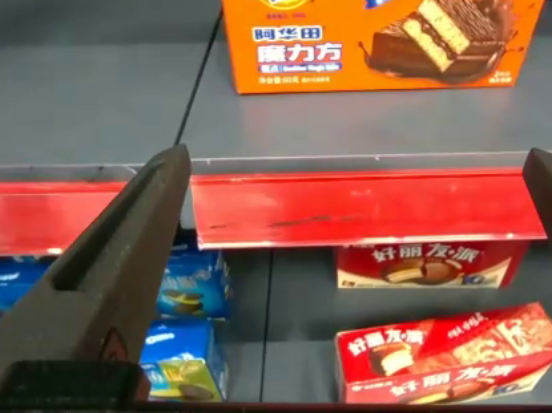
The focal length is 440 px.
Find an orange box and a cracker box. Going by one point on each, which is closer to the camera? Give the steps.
Orange box: at (379, 12), depth ≈ 22.7 cm
Cracker box: at (471, 357), depth ≈ 44.0 cm
Comparison: 22.7 < 44.0
Closer to the camera: orange box
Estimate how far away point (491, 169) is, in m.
0.213
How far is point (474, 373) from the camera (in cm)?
45.0
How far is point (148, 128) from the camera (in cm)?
23.8
